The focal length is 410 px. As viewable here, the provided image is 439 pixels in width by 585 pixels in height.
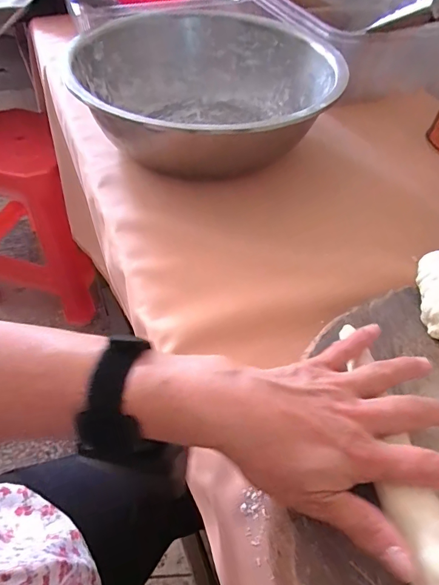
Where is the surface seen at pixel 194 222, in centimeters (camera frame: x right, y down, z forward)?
(-2.8, -7.9, 45.5)

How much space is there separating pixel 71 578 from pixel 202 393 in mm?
225

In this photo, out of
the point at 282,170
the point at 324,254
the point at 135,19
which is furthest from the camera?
the point at 135,19

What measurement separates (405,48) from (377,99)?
74mm

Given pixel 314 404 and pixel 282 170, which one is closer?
pixel 314 404

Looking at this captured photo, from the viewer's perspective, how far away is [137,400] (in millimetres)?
220

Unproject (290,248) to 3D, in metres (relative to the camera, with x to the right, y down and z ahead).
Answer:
(0.073, -0.046, 0.425)

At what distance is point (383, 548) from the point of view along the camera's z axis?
20.8 centimetres

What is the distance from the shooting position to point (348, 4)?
0.73 meters

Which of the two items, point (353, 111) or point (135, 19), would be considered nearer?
point (135, 19)

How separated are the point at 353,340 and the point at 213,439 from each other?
12.6 cm

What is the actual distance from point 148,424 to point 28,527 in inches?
10.43

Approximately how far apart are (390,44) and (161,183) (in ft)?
1.33

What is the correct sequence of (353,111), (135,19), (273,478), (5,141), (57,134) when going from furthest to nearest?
(5,141)
(57,134)
(353,111)
(135,19)
(273,478)

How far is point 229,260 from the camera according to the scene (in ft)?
1.38

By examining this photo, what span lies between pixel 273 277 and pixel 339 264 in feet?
0.24

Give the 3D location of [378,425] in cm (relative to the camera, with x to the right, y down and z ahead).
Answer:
(9.2, 7.7, 24.3)

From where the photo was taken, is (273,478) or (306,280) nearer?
(273,478)

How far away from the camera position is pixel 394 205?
20.37 inches

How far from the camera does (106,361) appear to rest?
0.763 ft

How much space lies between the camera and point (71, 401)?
22.6 centimetres

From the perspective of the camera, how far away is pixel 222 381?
22.9 centimetres

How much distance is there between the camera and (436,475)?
230 mm
